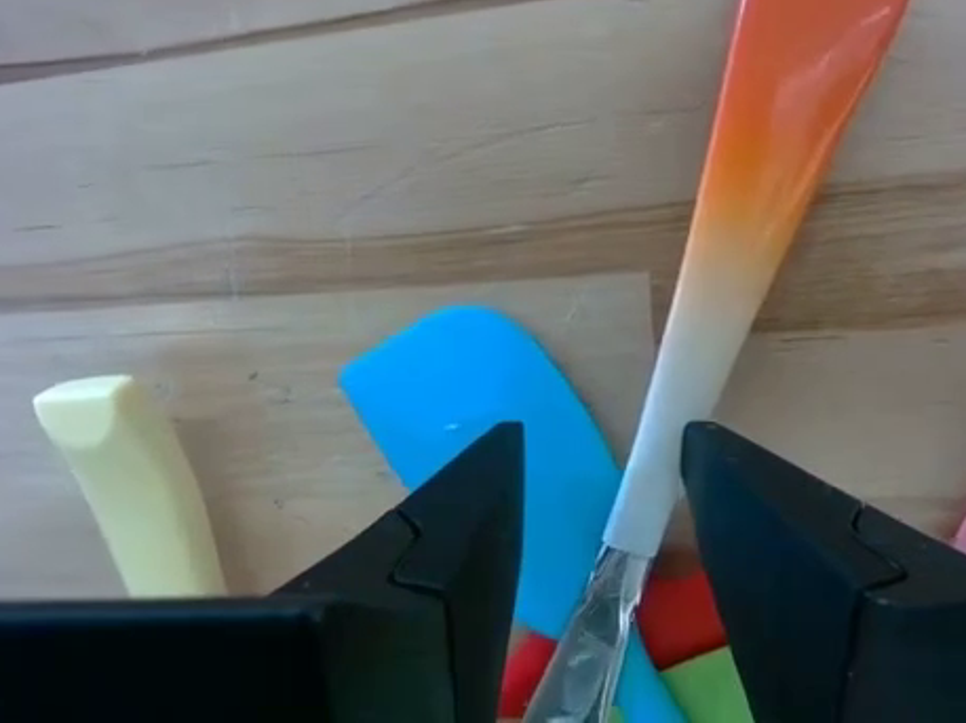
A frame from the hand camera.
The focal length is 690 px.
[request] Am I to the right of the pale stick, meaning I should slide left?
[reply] yes
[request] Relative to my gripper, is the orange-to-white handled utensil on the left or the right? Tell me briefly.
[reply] The orange-to-white handled utensil? right.
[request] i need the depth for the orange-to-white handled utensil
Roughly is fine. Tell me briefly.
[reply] Approximately 4 in.
